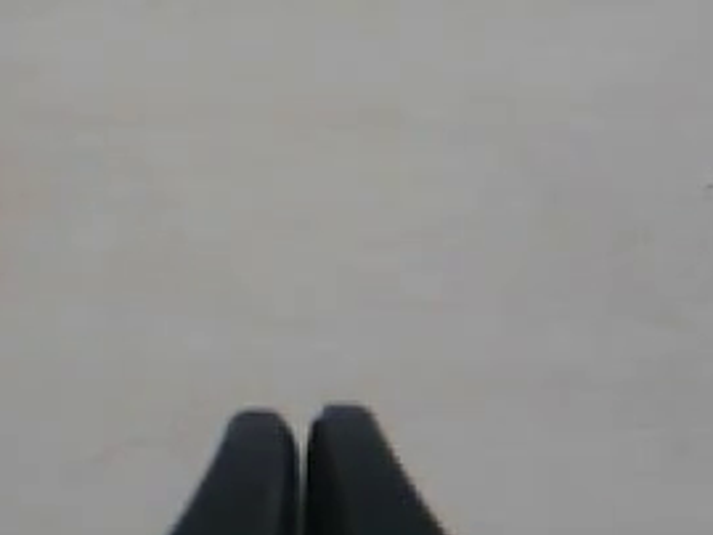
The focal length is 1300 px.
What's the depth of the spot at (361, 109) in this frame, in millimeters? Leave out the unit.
474

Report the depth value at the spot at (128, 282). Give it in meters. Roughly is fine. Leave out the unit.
0.39

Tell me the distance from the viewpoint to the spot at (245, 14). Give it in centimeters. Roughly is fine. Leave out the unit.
52

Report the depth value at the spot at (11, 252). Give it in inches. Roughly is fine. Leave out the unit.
16

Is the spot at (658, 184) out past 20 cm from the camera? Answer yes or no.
yes

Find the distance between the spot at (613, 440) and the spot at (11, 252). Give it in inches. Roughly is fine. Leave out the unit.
7

